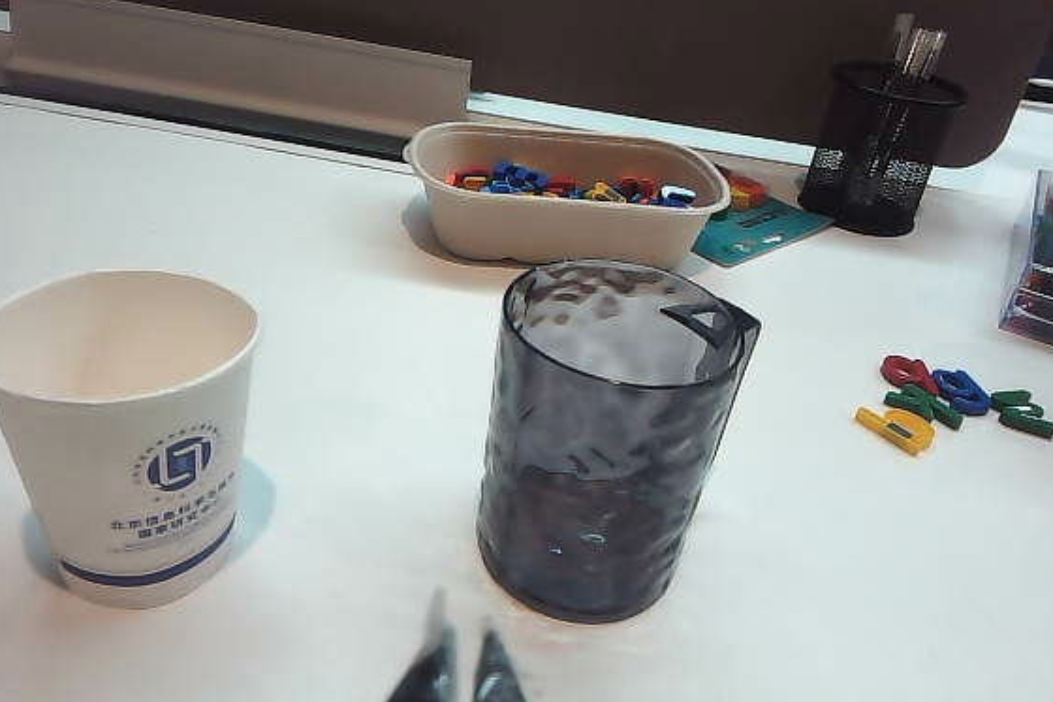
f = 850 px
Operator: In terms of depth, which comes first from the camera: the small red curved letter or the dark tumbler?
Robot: I'd say the dark tumbler.
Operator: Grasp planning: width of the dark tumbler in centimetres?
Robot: It measures about 7.1 centimeters.
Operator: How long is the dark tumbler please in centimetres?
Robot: I make the dark tumbler about 12.0 centimeters.
